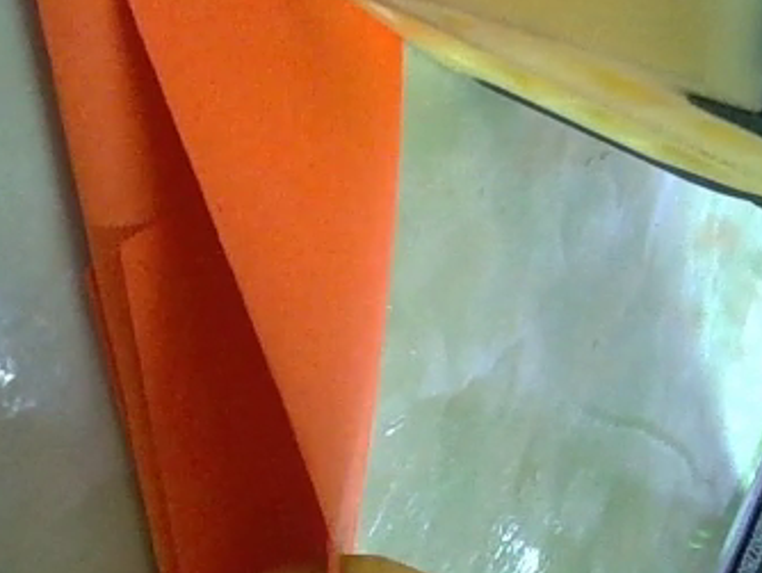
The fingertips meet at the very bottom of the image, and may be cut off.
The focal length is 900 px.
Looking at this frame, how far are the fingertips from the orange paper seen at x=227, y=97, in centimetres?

5.0

